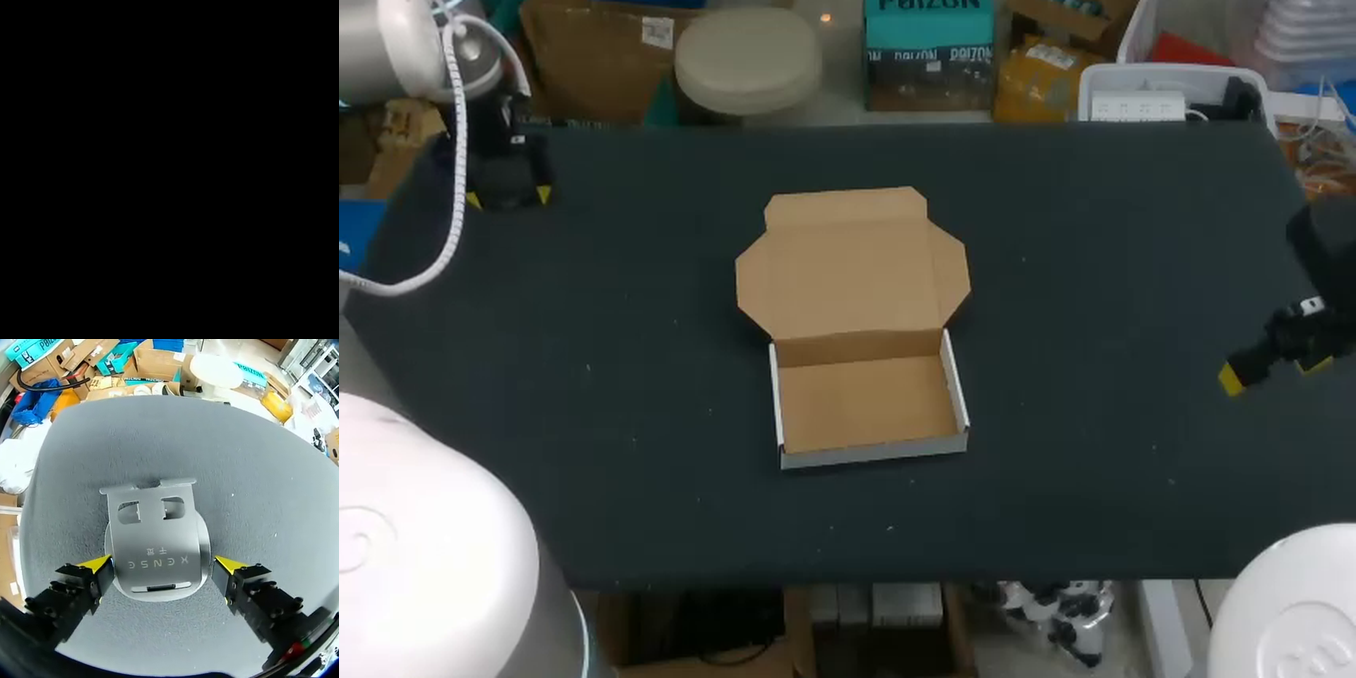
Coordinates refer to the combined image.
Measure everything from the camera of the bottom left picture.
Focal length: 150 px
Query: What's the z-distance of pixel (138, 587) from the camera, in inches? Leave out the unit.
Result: 3.6
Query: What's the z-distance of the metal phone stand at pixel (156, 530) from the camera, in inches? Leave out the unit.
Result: 3.8
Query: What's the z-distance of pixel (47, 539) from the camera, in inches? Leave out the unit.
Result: 4.0
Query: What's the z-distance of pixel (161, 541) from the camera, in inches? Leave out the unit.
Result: 3.7
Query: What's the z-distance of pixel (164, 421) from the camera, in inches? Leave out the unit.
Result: 4.6
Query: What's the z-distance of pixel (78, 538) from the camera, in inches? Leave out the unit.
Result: 4.2
